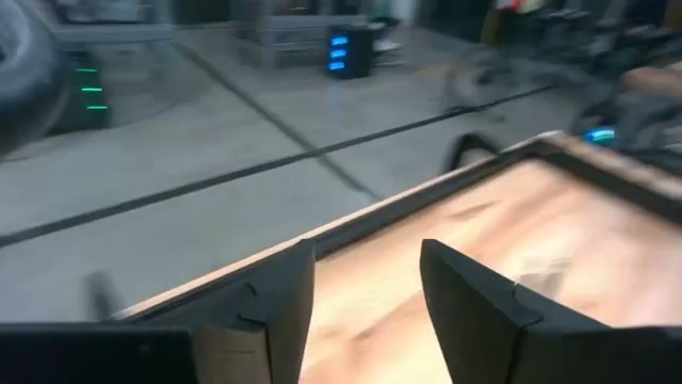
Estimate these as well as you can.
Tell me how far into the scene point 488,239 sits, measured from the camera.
approximately 0.45 m
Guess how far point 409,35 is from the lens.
approximately 4.98 m
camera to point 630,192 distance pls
approximately 0.57 m
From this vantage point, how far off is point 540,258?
approximately 0.43 m
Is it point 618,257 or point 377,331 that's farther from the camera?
point 618,257
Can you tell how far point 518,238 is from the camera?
approximately 0.46 m
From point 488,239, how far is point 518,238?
approximately 0.05 m
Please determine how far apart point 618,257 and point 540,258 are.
approximately 0.12 m
